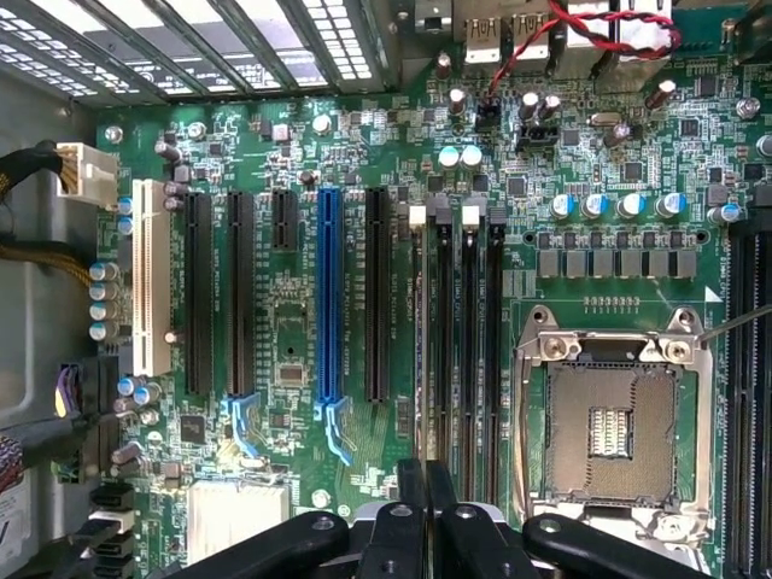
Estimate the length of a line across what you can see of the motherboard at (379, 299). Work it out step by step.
Physical span ≈ 27.4 cm
Edges: (94, 299), (731, 299)
Apparent span = 731 - 94 = 637 px
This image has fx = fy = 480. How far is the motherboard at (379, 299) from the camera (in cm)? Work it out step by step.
Depth = focal length · physical span / apparent span = 480 · 27.4 / 637 = 20.6 cm
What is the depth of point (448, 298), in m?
0.200
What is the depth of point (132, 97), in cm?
21.1
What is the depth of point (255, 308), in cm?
21.5
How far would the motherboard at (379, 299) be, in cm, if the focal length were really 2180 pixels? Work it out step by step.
Depth = focal length · physical span / apparent span = 2180 · 27.4 / 637 = 93.8 cm
